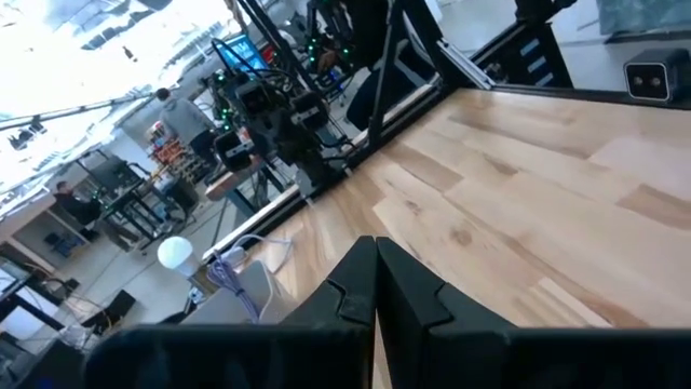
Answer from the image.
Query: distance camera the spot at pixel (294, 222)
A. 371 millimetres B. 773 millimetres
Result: B. 773 millimetres
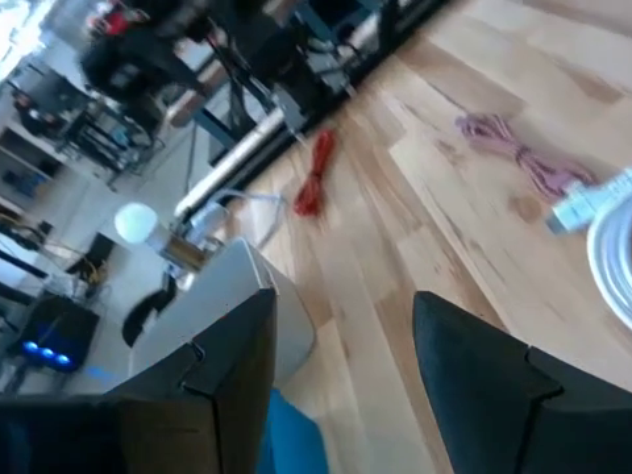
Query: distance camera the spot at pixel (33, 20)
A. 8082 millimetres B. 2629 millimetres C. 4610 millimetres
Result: C. 4610 millimetres
